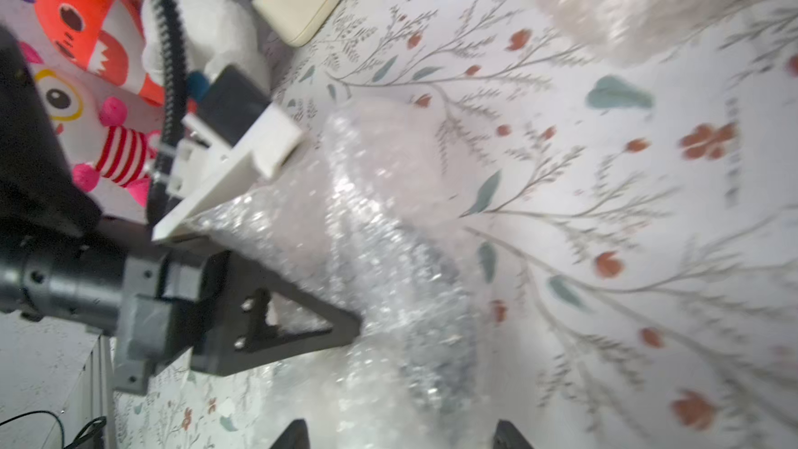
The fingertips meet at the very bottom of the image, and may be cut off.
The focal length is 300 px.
Q1. Which side would I find the bubble wrap at 351,225 on relative to my fingers, left or right?
A1. left

Q2. Tell me whether the jaws would still fall short of the bubble wrap at 351,225 once pushed 0.048 metres along their axis. Reply YES or NO.
A2. YES

